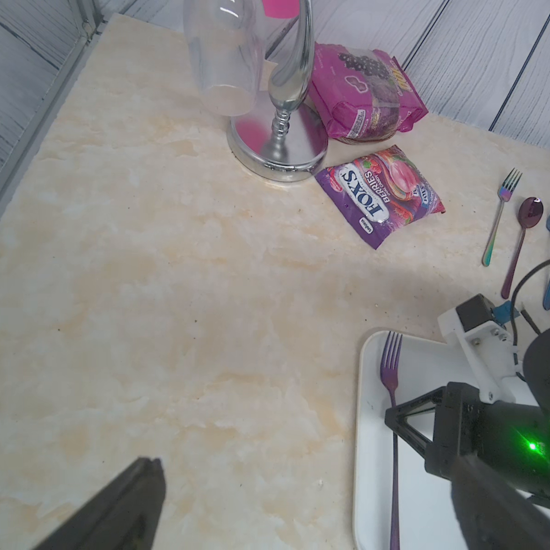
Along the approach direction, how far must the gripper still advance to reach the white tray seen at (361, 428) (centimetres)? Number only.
15.8
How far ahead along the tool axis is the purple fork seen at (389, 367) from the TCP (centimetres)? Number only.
20.4
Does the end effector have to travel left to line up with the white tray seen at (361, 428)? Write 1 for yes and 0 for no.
0
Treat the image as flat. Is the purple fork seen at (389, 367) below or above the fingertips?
above
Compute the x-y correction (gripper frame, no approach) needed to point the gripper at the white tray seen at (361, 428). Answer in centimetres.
7.0 right and 17.9 down
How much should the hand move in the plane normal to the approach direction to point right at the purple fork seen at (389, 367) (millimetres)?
106 right and 143 down
